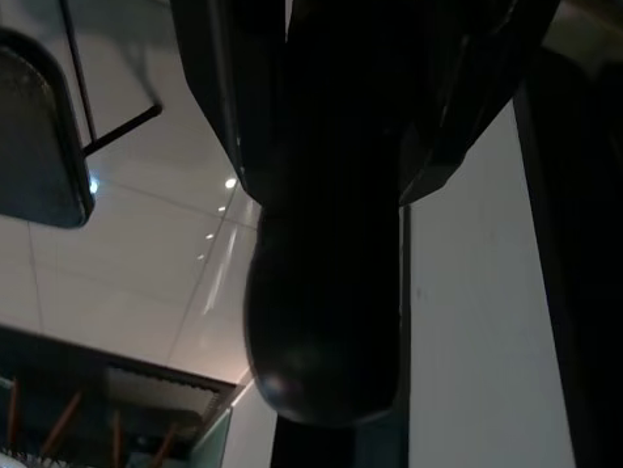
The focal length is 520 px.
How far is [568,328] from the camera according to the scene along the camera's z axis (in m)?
0.59

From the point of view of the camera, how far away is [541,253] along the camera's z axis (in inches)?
26.67

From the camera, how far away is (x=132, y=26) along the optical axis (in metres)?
0.97

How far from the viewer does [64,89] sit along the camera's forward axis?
26.88 inches

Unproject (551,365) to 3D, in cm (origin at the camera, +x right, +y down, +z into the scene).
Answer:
(27.8, 15.2, 59.6)

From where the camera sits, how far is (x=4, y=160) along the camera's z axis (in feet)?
2.54

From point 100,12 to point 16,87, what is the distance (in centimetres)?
36.6

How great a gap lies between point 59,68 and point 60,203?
0.25 metres

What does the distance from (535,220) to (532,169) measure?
0.09m

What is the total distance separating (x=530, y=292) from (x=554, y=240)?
0.07 m

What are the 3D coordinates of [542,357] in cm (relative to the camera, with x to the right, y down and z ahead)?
(27.5, 14.7, 61.3)

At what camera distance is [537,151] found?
0.77m

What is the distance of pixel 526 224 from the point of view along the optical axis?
2.373 feet

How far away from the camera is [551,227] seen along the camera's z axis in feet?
2.24

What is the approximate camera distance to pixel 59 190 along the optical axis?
2.651 feet

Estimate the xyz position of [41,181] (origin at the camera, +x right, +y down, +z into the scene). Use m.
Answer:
(-0.424, -0.082, 0.798)
